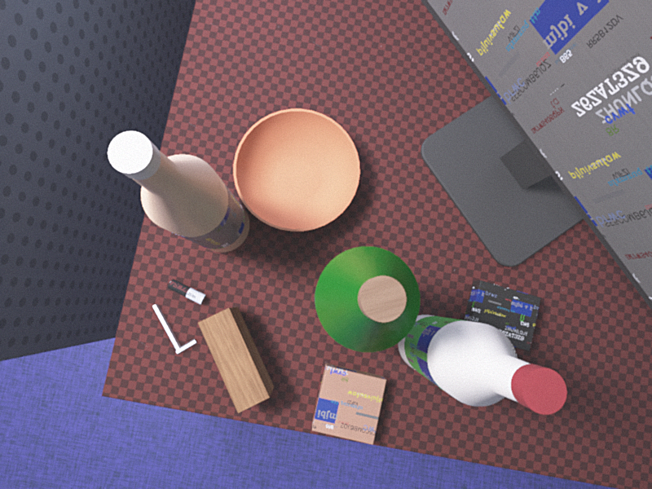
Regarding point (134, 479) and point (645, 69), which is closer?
point (645, 69)

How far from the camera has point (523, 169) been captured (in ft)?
1.878

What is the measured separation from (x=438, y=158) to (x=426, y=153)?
1.8 centimetres

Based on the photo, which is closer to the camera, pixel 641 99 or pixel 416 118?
pixel 641 99

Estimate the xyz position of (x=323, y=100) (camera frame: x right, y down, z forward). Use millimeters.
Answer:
(-4, -209, 620)

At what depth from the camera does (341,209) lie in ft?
1.834

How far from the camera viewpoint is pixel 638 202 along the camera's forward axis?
1.388 feet

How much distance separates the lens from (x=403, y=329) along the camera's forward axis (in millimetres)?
337

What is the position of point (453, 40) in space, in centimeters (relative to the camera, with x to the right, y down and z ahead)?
(15.8, -25.3, 52.8)

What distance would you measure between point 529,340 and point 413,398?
0.559 feet

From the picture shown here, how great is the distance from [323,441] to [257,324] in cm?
105.9

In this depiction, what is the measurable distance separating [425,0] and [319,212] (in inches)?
11.66

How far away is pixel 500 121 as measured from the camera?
24.17 inches

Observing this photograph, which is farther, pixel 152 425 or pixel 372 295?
pixel 152 425

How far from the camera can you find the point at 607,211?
0.467m

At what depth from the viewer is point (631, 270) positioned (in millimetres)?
489

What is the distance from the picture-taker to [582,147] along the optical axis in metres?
0.445
